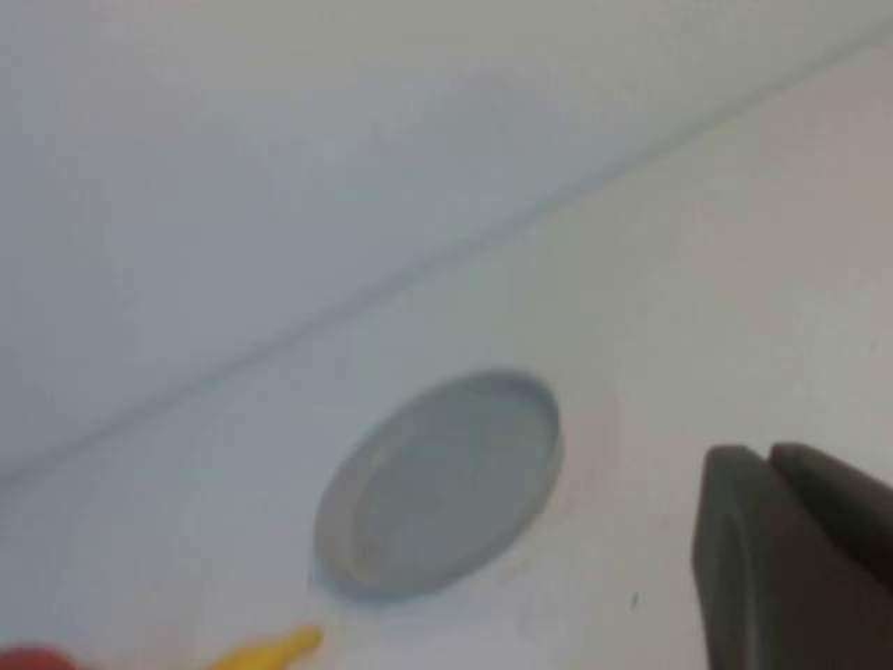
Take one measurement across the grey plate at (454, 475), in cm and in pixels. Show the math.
Physical size: about 18.8 cm
Opposite edges: (323, 565), (557, 409)
Apparent size = sqrt((557 - 323)^2 + (565 - 409)^2) = 281 px
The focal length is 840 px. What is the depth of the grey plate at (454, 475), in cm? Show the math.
Depth = focal length * physical size / apparent size = 840 * 18.8 / 281 = 56.2 cm
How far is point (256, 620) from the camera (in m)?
0.57
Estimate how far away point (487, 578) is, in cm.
47.5
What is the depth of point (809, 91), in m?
0.71
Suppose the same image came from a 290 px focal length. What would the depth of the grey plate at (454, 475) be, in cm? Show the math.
Depth = focal length * physical size / apparent size = 290 * 18.8 / 281 = 19.4 cm
